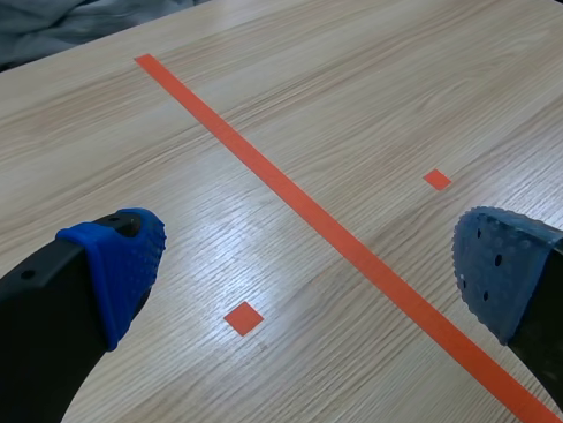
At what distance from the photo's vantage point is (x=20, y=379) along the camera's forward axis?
7.4 centimetres

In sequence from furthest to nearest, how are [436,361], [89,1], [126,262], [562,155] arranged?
[89,1] → [562,155] → [436,361] → [126,262]

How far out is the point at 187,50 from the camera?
0.522 metres

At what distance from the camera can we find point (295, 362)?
29.7 centimetres

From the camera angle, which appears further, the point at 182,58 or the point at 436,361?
the point at 182,58

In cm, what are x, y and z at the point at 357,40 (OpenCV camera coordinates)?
(9.3, -20.9, 55.2)

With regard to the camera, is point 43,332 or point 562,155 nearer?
point 43,332

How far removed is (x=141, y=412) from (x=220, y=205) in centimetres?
16.8

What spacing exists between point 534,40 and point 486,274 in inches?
23.14

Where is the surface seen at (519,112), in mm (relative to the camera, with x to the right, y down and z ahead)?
(251, -105, 478)

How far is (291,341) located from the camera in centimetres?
30.6

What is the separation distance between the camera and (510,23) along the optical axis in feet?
1.961

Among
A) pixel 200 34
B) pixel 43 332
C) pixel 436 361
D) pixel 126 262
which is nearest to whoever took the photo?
pixel 43 332

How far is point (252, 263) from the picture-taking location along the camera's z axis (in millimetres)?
343

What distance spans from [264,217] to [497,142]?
25.0 centimetres

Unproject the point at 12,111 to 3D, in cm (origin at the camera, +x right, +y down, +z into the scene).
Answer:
(-26.9, -10.0, 44.2)

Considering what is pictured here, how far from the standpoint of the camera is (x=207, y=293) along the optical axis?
12.83 inches

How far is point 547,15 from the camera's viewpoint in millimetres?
617

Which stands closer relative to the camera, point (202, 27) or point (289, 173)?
point (289, 173)

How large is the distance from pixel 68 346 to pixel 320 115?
401mm

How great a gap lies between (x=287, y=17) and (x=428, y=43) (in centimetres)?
18.1

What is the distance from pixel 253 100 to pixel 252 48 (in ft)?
0.324

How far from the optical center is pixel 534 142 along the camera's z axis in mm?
449
